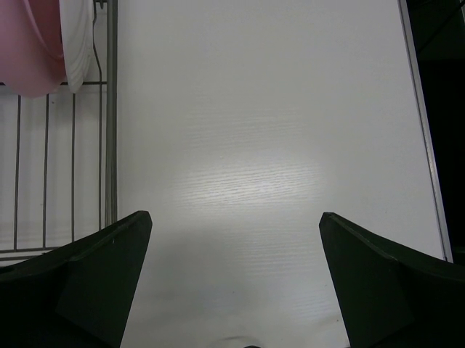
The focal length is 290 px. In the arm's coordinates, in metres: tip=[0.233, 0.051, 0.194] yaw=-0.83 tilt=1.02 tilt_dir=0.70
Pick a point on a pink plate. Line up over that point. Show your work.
Pink plate: at (31, 47)
Going straight down, the gripper lands at: (222, 223)
Error right in the image: about -0.159 m
Error up in the image: about 0.140 m
Image right, in the arm's axes = (cos(yaw), sin(yaw)) = (cos(-0.83), sin(-0.83)) = (0.675, -0.738)
Image up, in the arm's axes = (-sin(yaw), cos(yaw)) = (0.738, 0.675)
Move = error right * image right + error up * image up = -0.159 * (0.675, -0.738) + 0.140 * (0.738, 0.675) = (-0.004, 0.212) m
Goal = tip + move = (0.233, 0.051) + (-0.004, 0.212) = (0.229, 0.263) m
Distance to move = sqrt((-0.004)^2 + 0.212^2) = 0.212 m
Lined up before the move (within 0.02 m)? 0.212 >= 0.02, so no
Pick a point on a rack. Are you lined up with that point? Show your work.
Rack: at (22, 243)
Going straight down, the gripper lands at: (222, 223)
Error right in the image: about -0.231 m
Error up in the image: about -0.023 m
Image right, in the arm's axes = (cos(yaw), sin(yaw)) = (cos(-0.83), sin(-0.83)) = (0.675, -0.738)
Image up, in the arm's axes = (-sin(yaw), cos(yaw)) = (0.738, 0.675)
Move = error right * image right + error up * image up = -0.231 * (0.675, -0.738) + (-0.023) * (0.738, 0.675) = (-0.173, 0.155) m
Goal = tip + move = (0.233, 0.051) + (-0.173, 0.155) = (0.060, 0.206) m
Distance to move = sqrt((-0.173)^2 + 0.155^2) = 0.232 m
Lined up (within 0.02 m)? 0.232 >= 0.02, so no
